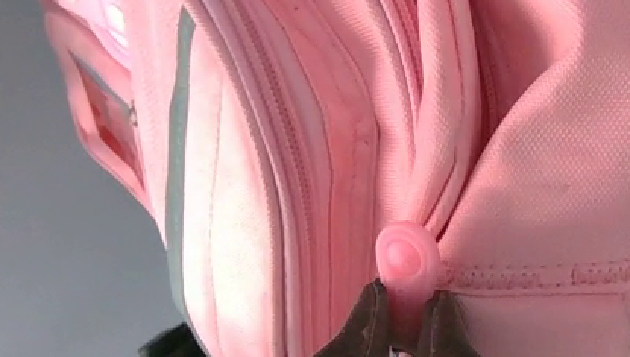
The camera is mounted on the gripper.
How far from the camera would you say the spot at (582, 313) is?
137 millimeters
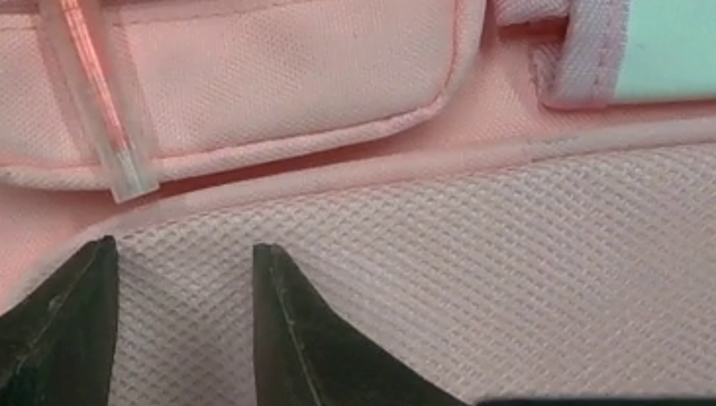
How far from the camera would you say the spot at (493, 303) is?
159 millimeters
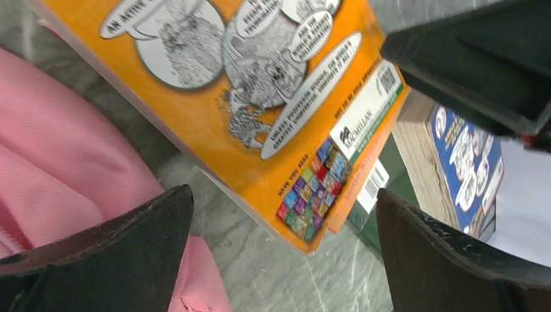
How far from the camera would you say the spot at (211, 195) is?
204 millimeters
